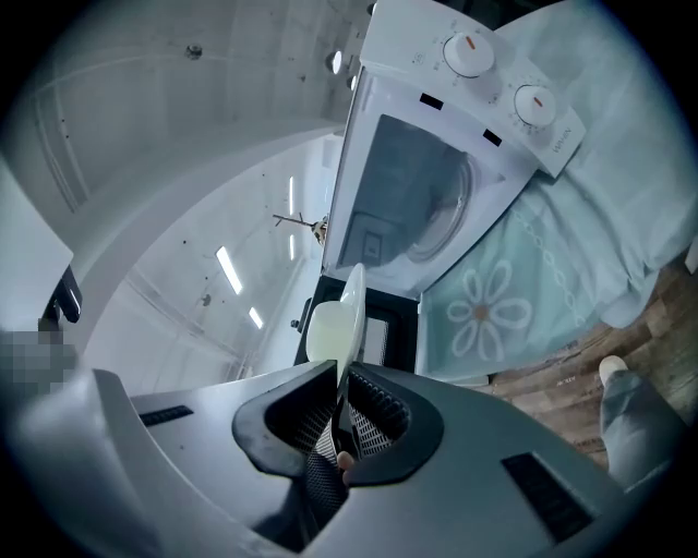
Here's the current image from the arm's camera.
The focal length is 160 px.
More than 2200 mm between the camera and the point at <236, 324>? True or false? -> true
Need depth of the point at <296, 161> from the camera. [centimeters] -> About 288.8 cm.
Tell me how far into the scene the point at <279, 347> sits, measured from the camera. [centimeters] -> Looks like 364.0 cm.
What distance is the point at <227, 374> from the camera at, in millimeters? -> It's roughly 2848 mm from the lens.
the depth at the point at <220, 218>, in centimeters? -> About 200.9 cm from the camera.
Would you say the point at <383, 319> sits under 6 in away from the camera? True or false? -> false
